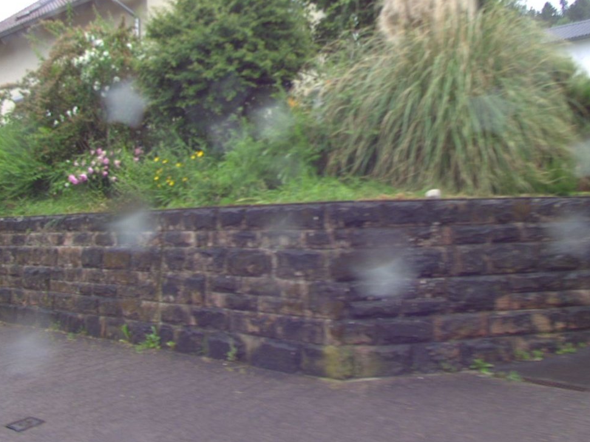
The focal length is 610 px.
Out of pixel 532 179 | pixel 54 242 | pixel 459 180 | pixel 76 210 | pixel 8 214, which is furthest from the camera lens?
pixel 8 214

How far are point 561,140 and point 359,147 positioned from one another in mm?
1997

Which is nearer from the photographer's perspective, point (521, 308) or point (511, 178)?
point (521, 308)

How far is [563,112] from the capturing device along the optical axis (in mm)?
6408

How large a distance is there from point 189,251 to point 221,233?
0.47 metres

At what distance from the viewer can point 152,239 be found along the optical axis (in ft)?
21.3

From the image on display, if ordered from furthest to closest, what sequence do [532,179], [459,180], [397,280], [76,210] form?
[76,210] > [459,180] > [532,179] > [397,280]

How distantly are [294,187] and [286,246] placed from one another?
1028 millimetres

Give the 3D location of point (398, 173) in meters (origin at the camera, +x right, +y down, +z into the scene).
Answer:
(1.07, -0.48, 6.30)

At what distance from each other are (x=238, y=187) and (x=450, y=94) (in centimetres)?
240

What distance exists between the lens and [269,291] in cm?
541

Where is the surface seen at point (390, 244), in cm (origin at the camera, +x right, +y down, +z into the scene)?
(81, 19, 515)

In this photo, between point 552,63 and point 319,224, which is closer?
point 319,224

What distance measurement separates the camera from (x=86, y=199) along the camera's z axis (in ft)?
30.9

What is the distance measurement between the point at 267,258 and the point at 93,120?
17.2 feet

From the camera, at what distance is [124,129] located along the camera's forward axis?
9.24 m

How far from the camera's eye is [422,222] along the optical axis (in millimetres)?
5283

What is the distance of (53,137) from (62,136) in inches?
8.0

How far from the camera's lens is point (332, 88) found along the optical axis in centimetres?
685

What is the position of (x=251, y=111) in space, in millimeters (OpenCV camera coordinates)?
(-573, -1404, 7950)

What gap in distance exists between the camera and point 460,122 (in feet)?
20.7

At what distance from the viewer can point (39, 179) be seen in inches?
379
